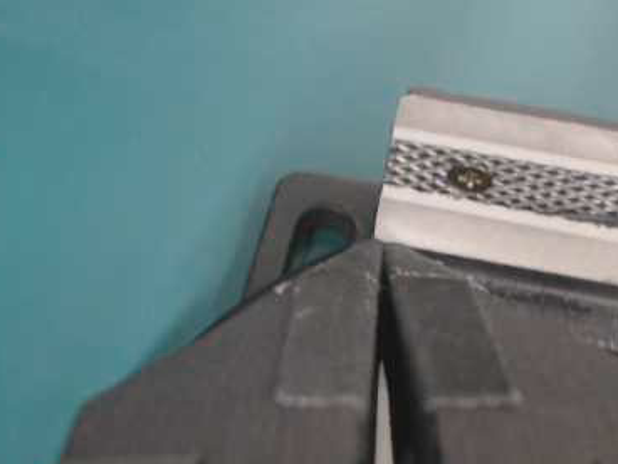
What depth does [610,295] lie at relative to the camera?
24.0 centimetres

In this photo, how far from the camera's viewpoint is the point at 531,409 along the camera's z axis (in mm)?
88

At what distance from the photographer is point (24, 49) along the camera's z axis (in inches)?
14.04

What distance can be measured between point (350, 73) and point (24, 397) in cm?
15.6

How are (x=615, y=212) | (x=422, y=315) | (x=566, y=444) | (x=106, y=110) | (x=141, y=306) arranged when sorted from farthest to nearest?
(x=106, y=110), (x=141, y=306), (x=615, y=212), (x=422, y=315), (x=566, y=444)

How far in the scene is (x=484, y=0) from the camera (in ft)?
1.292

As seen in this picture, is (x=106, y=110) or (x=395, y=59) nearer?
(x=106, y=110)

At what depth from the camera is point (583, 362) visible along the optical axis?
9.7 cm

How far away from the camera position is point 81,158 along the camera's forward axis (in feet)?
1.071

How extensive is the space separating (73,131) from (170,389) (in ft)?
0.825

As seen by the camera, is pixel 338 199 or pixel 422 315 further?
pixel 338 199

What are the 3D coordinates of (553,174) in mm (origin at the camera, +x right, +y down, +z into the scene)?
(60, -14, 262)

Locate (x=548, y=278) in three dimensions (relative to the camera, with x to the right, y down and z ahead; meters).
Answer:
(0.054, 0.010, 0.240)

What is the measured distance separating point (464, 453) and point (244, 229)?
233 millimetres

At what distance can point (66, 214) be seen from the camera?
0.312 metres

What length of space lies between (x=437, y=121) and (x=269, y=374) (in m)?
0.179

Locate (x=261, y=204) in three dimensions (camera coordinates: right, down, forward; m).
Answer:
(-0.014, -0.008, 0.320)

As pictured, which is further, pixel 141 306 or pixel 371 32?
pixel 371 32

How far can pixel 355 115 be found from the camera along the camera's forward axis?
34.8cm

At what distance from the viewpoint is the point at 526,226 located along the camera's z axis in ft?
0.812

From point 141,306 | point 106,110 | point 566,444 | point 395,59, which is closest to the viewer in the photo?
point 566,444

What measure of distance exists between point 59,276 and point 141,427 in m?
0.217

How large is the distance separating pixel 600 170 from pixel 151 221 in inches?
5.07
